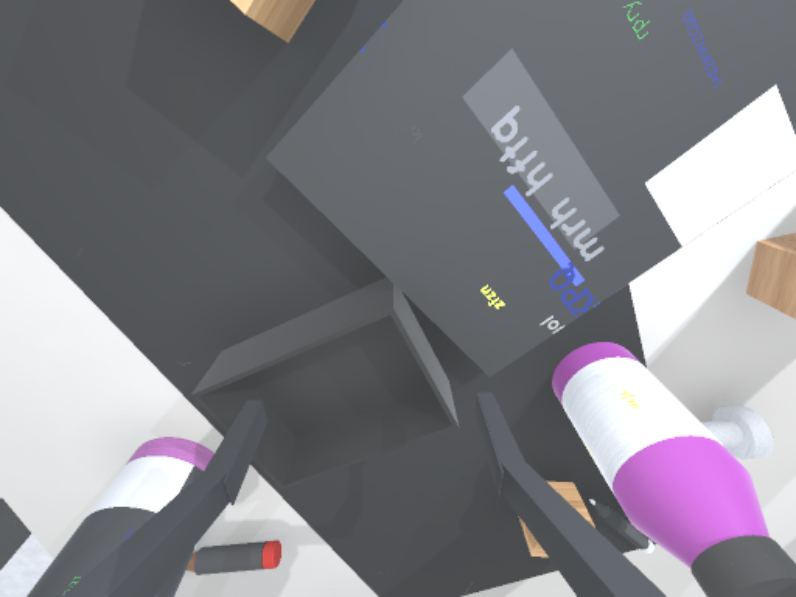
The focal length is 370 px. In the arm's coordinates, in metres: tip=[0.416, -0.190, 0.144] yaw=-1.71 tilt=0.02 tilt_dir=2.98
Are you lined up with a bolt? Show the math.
Bolt: pixel (742, 431)
Spot straight below the gripper: (377, 304)
Gap right in the image ≈ 0.215 m
Gap up in the image ≈ -0.084 m
Image right, in the arm's axes = (cos(yaw), sin(yaw)) = (cos(-1.71), sin(-1.71)) = (-0.139, -0.990)
Image up, in the arm's axes = (-sin(yaw), cos(yaw)) = (0.990, -0.139)
Move = gap right * image right + gap up * image up = 0.215 * (-0.139, -0.990) + (-0.084) * (0.990, -0.139) = (-0.113, -0.201) m
Goal = tip + move = (0.416, -0.190) + (-0.113, -0.201) = (0.303, -0.391) m
Length of the move = sqrt((-0.113)^2 + (-0.201)^2) = 0.231 m
Lined up (within 0.02 m)? 0.231 >= 0.02, so no
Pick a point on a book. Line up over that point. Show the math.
Book: pixel (544, 150)
Spot straight below the gripper: (377, 304)
Gap right in the image ≈ 0.072 m
Gap up in the image ≈ 0.077 m
Image right, in the arm's axes = (cos(yaw), sin(yaw)) = (cos(-1.71), sin(-1.71)) = (-0.139, -0.990)
Image up, in the arm's axes = (-sin(yaw), cos(yaw)) = (0.990, -0.139)
Move = gap right * image right + gap up * image up = 0.072 * (-0.139, -0.990) + 0.077 * (0.990, -0.139) = (0.066, -0.082) m
Goal = tip + move = (0.416, -0.190) + (0.066, -0.082) = (0.482, -0.272) m
Length of the move = sqrt(0.066^2 + (-0.082)^2) = 0.105 m
Lined up before the move (within 0.02 m)? 0.105 >= 0.02, so no
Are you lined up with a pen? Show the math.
Pen: pixel (624, 526)
Spot straight below the gripper: (377, 304)
Gap right in the image ≈ 0.177 m
Gap up in the image ≈ -0.191 m
Image right, in the arm's axes = (cos(yaw), sin(yaw)) = (cos(-1.71), sin(-1.71)) = (-0.139, -0.990)
Image up, in the arm's axes = (-sin(yaw), cos(yaw)) = (0.990, -0.139)
Move = gap right * image right + gap up * image up = 0.177 * (-0.139, -0.990) + (-0.191) * (0.990, -0.139) = (-0.214, -0.149) m
Goal = tip + move = (0.416, -0.190) + (-0.214, -0.149) = (0.202, -0.339) m
Length of the move = sqrt((-0.214)^2 + (-0.149)^2) = 0.261 m
Lined up (within 0.02 m)? 0.261 >= 0.02, so no
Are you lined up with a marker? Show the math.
Marker: pixel (235, 557)
Spot straight below the gripper: (377, 304)
Gap right in the image ≈ -0.119 m
Gap up in the image ≈ -0.210 m
Image right, in the arm's axes = (cos(yaw), sin(yaw)) = (cos(-1.71), sin(-1.71)) = (-0.139, -0.990)
Image up, in the arm's axes = (-sin(yaw), cos(yaw)) = (0.990, -0.139)
Move = gap right * image right + gap up * image up = -0.119 * (-0.139, -0.990) + (-0.210) * (0.990, -0.139) = (-0.191, 0.147) m
Goal = tip + move = (0.416, -0.190) + (-0.191, 0.147) = (0.225, -0.043) m
Length of the move = sqrt((-0.191)^2 + 0.147^2) = 0.241 m
Lined up (within 0.02 m)? 0.241 >= 0.02, so no
